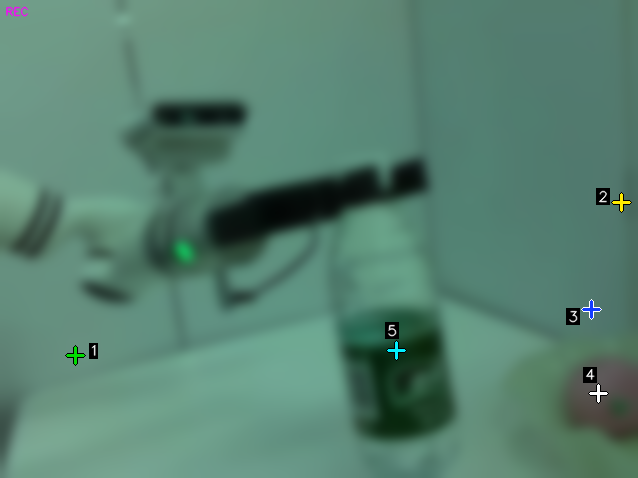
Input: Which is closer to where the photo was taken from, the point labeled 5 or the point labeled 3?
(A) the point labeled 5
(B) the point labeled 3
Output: A
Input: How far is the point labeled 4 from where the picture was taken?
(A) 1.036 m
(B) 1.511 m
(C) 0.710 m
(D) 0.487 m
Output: D
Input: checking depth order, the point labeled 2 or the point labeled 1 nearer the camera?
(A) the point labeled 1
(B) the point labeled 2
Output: B
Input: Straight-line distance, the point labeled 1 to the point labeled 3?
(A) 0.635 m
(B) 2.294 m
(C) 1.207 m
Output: A
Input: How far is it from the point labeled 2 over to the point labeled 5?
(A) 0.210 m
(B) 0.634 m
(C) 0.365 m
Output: C
